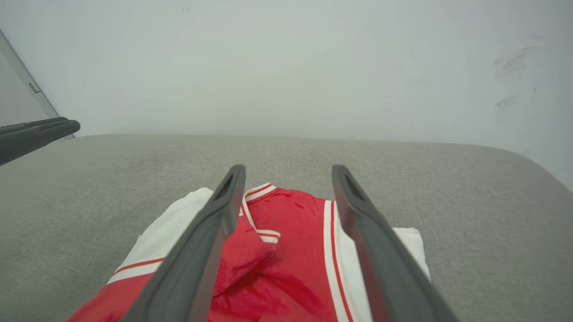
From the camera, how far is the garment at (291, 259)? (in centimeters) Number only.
22.7
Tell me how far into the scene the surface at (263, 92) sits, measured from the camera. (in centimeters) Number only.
58.8
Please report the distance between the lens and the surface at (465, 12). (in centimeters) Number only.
41.7
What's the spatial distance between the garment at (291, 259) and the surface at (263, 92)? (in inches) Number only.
18.3
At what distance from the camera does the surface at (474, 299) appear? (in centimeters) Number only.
19.2
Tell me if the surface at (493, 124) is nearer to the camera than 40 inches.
Yes
